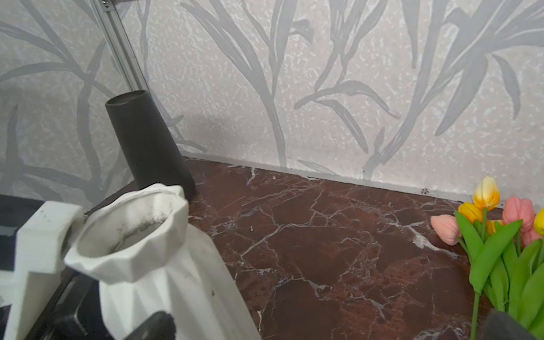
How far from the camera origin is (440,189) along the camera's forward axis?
0.536 m

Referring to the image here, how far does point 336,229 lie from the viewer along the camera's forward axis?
0.506 m

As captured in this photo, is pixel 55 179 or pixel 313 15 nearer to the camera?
pixel 313 15

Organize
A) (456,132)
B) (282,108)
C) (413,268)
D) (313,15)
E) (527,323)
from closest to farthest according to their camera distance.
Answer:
(527,323)
(413,268)
(456,132)
(313,15)
(282,108)

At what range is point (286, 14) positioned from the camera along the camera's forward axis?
544mm

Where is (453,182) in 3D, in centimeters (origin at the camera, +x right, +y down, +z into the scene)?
(32.5, 2.3, 51.6)

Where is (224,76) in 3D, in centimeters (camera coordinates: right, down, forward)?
(-9.8, -19.4, 70.6)

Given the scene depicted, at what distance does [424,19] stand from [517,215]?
0.286 meters

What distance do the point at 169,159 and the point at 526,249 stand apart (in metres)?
0.596

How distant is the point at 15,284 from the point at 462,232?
426mm

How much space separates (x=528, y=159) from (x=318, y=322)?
0.388 m

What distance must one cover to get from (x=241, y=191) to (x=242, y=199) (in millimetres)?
30

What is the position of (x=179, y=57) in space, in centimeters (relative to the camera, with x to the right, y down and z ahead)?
(-20.5, -24.4, 75.5)

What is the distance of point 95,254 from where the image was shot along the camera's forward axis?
0.228m

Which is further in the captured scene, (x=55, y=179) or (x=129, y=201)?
(x=55, y=179)

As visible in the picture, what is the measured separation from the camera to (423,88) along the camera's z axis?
0.468 metres

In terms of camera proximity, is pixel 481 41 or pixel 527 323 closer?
pixel 527 323

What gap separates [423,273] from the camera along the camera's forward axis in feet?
1.307

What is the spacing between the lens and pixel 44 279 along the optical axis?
22.6cm

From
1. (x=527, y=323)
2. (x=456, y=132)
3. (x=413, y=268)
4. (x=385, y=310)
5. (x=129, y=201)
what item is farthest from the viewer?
(x=456, y=132)

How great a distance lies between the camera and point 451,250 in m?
0.413

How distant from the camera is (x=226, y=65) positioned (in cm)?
68.7

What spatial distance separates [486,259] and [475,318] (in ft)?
0.212
